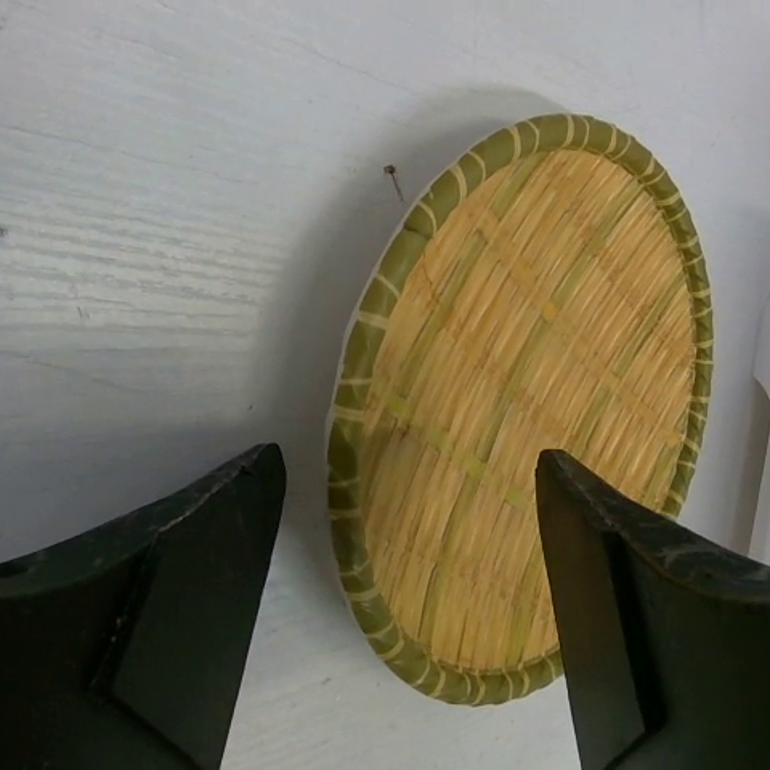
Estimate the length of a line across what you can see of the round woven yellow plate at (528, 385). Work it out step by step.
True size ≈ 16.9 cm
Opposite edges: (456, 703), (582, 116)
Size in pixels = √((582 − 456)² + (703 − 116)²) = 600 px
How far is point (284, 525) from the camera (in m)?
0.157
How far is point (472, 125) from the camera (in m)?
0.177
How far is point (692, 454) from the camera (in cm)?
25.1
